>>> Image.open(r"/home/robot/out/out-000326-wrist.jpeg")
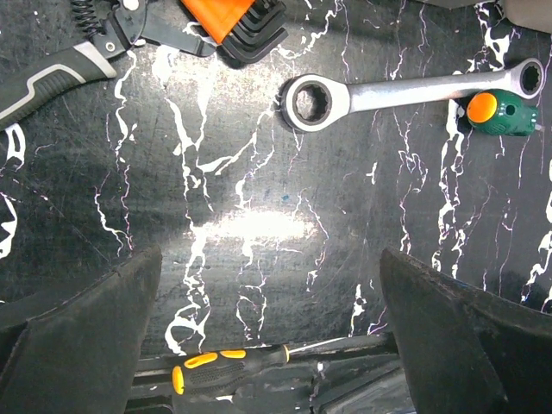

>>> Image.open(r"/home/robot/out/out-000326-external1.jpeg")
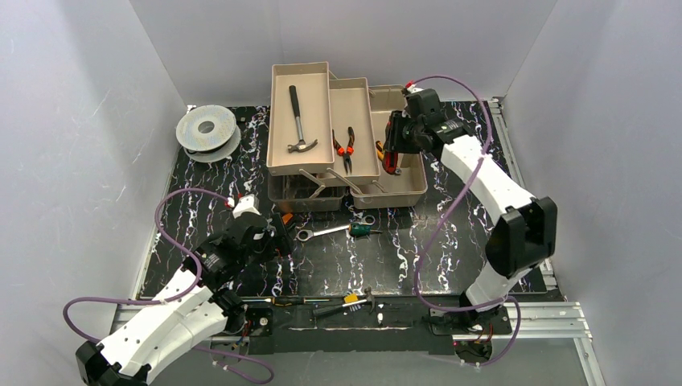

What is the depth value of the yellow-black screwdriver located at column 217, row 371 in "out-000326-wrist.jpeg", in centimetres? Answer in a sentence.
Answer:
It's about 24.7 cm away.
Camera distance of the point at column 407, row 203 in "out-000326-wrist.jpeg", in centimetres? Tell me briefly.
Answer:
29.3 cm, roughly.
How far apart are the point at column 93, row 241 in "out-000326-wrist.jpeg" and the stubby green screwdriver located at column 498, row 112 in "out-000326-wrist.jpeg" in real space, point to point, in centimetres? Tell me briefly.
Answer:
Around 28.5 cm.
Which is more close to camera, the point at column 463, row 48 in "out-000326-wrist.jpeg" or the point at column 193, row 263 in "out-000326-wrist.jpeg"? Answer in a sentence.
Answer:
The point at column 193, row 263 in "out-000326-wrist.jpeg" is nearer.
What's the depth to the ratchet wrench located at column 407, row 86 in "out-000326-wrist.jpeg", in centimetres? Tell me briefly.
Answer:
26.9 cm from the camera.
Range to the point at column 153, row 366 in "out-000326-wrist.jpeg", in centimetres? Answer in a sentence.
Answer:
I'd estimate 24.3 cm.
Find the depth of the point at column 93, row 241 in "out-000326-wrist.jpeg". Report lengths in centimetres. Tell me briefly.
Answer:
21.5 cm from the camera.
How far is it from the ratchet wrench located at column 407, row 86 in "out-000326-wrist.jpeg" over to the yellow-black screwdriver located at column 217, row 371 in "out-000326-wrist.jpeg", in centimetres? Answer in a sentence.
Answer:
They're about 23.9 cm apart.
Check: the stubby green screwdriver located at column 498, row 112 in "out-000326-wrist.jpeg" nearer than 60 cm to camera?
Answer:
Yes.
